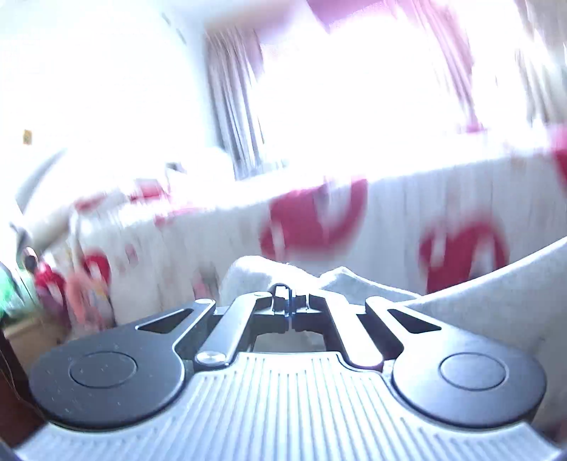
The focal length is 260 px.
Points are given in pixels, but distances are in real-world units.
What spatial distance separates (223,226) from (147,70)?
1.62 meters

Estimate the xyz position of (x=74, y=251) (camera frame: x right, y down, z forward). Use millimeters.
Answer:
(-718, 92, 679)

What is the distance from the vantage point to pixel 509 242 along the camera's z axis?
36.0 cm

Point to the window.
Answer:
[354,89]

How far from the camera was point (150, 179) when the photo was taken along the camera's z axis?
3.229 ft

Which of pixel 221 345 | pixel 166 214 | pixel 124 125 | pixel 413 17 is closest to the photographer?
pixel 221 345

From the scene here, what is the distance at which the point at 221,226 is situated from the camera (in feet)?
1.73

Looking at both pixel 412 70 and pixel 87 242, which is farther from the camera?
pixel 412 70

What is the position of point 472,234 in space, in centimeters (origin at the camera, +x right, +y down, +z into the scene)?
(31.6, 1.9, 37.8)

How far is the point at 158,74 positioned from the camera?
1.53 metres

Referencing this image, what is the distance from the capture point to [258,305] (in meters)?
0.10

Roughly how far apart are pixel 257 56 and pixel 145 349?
100.53 inches

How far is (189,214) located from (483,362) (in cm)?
58.5

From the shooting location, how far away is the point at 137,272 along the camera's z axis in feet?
1.94

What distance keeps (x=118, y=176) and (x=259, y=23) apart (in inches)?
78.40

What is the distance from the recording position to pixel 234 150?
2237mm

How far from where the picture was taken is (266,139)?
7.137 ft

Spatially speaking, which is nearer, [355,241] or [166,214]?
[355,241]
